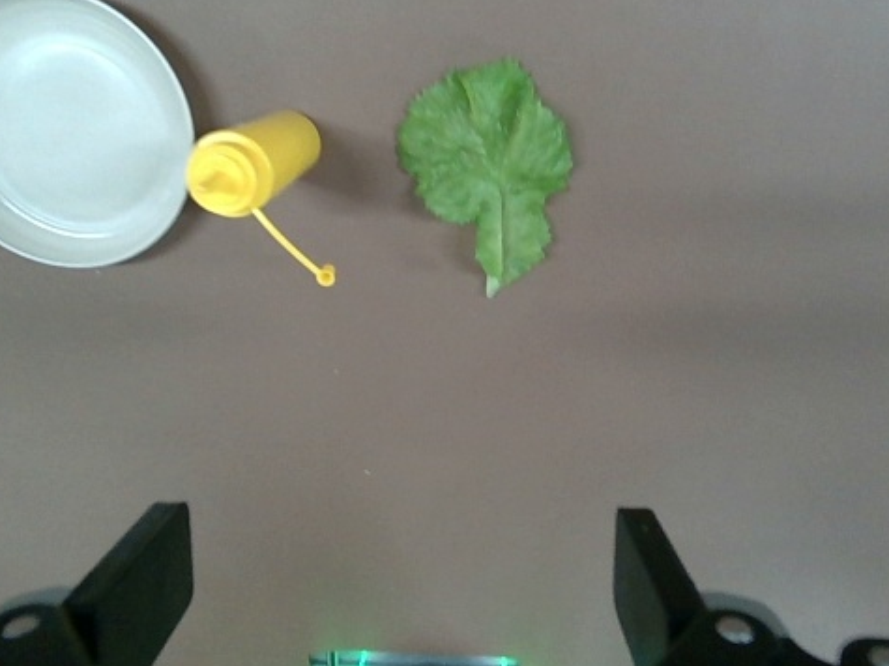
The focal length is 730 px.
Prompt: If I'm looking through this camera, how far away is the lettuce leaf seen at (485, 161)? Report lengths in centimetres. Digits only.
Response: 51.2

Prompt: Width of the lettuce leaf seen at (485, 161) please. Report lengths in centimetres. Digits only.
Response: 11.3

